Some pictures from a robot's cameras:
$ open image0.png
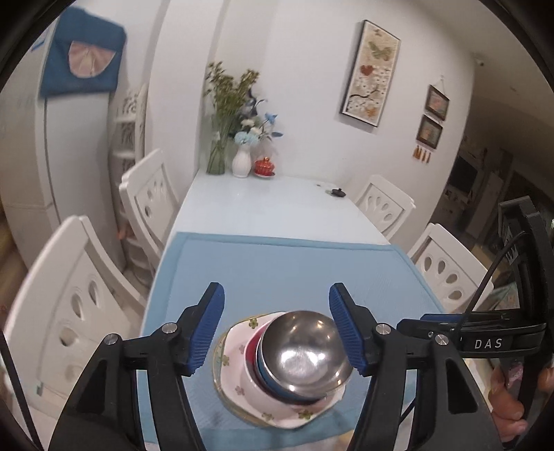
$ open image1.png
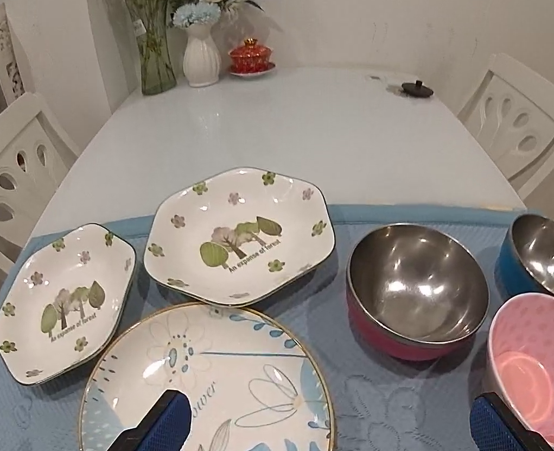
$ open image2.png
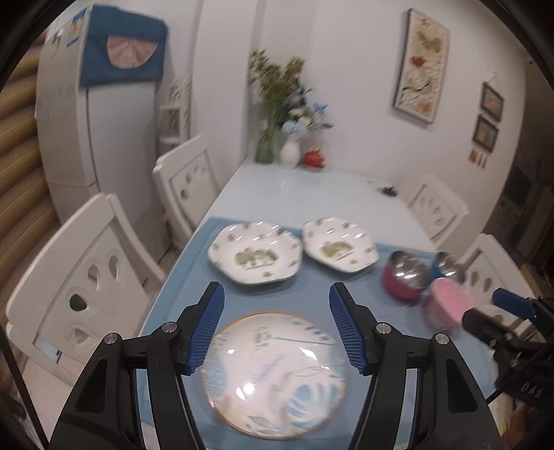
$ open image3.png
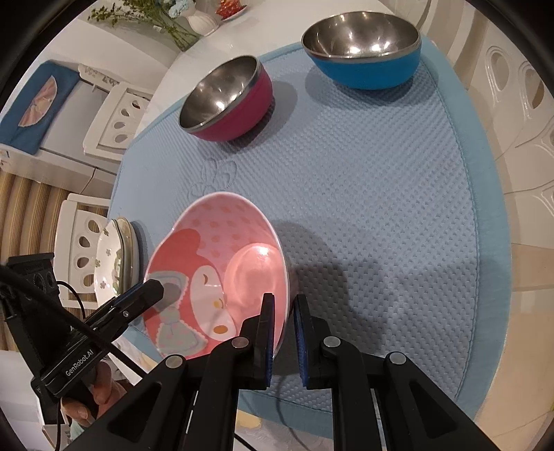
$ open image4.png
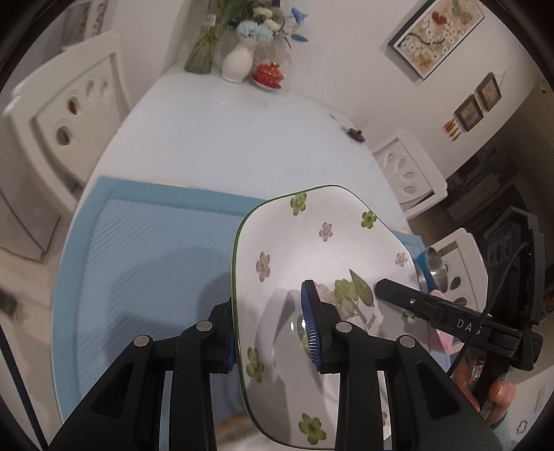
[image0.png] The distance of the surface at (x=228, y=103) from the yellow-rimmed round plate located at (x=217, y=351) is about 0.932 meters.
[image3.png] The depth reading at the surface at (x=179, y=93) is 0.391 meters.
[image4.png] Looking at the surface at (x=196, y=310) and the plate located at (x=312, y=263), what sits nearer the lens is the plate located at (x=312, y=263).
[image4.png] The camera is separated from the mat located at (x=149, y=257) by 0.204 meters.
